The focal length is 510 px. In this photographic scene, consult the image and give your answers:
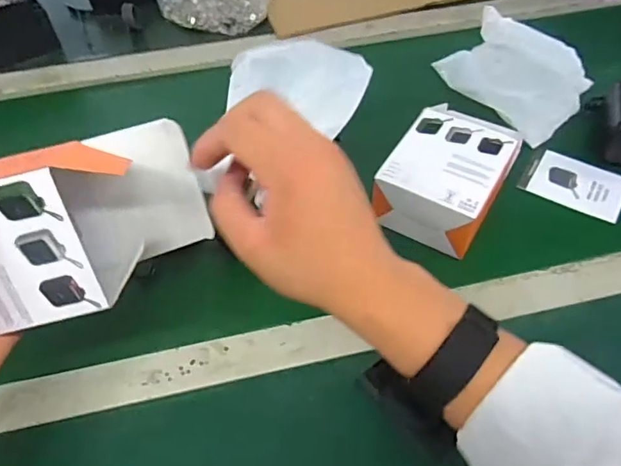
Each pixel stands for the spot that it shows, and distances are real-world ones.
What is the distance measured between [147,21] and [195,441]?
0.599m

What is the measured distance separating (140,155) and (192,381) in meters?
0.183

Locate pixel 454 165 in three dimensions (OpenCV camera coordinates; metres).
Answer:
(0.132, -0.062, 0.468)

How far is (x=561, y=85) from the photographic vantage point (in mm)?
562

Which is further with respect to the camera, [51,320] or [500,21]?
[500,21]

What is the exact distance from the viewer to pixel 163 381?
414mm

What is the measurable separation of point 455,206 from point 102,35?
601 millimetres

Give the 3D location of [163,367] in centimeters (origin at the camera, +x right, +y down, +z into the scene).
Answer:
(-12.1, 11.1, 42.0)

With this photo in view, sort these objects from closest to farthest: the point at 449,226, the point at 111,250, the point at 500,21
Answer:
the point at 111,250 → the point at 449,226 → the point at 500,21

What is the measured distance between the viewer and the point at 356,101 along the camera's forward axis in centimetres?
49.5

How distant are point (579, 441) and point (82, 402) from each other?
34.9 centimetres

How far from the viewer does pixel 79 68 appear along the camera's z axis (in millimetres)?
677

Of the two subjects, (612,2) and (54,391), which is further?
(612,2)

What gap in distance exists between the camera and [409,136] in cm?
49.8

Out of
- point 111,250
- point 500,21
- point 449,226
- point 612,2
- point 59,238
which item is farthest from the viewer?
point 612,2

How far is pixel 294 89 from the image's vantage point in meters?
0.480

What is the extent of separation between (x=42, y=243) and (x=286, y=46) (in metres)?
0.284

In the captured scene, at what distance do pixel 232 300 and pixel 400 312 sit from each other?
8.84 inches

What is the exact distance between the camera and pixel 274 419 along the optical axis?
1.238 ft

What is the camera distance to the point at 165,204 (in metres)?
0.385

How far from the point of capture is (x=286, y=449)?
0.365 m

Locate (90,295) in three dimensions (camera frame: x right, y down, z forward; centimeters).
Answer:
(-14.1, 4.0, 32.8)

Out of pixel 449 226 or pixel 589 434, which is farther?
pixel 449 226
